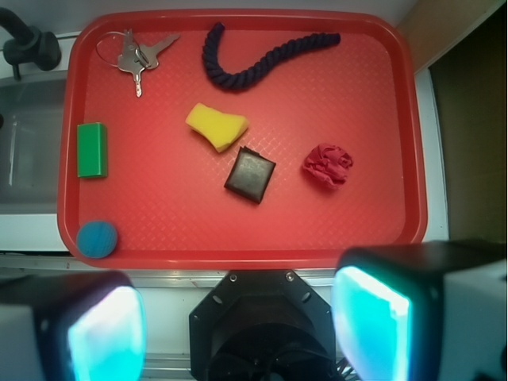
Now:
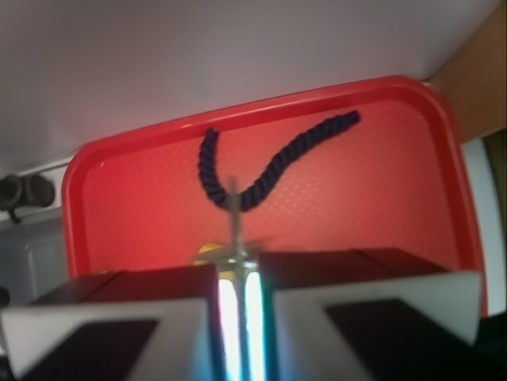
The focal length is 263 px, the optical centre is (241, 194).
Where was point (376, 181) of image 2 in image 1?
[345, 89]
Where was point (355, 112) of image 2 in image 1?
[337, 34]
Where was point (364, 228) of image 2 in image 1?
[331, 122]
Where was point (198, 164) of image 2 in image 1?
[203, 47]
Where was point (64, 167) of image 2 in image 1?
[76, 38]
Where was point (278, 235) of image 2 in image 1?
[260, 116]
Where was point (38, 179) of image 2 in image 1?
[53, 37]
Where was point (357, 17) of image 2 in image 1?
out of view
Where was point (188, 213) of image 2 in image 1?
[186, 87]
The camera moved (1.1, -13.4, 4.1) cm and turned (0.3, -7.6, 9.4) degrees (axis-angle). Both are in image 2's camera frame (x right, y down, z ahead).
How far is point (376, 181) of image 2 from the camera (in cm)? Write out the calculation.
Match in image 1: (345, 89)
Lens distortion: small
With the camera's turn undone = (345, 89) rotated by (-0.3, 7.6, -9.4) degrees = (367, 65)
Disparity in y = 65 - 181 = -116 px
Pixels from centre = 65 - 194 = -129 px
Depth = (focal length * move down - pixels from centre * move ahead) / disparity = (263 * (-13.4) - (-129) * 4.1) / (-116) = (-3524.2 - (-528.9)) / (-116) = -2995.3 / (-116) = 25.8 cm
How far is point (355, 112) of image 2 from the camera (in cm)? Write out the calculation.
Match in image 1: (337, 34)
Lens distortion: too large to triangulate
Depth by eye ~ 25.6 cm
